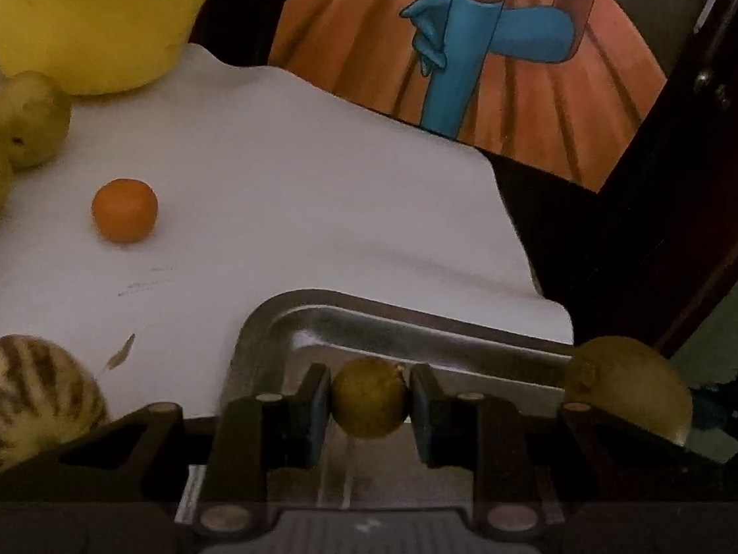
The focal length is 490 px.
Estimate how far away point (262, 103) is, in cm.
39.2
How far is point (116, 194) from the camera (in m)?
0.210
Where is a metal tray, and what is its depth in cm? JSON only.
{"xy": [299, 322], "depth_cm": 21.3}
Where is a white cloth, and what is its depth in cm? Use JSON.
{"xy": [266, 197], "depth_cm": 29.2}
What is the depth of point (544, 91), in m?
0.682
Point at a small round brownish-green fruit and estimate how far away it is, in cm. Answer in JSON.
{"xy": [369, 394], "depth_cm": 12.9}
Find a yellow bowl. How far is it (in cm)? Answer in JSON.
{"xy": [92, 26], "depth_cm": 24.9}
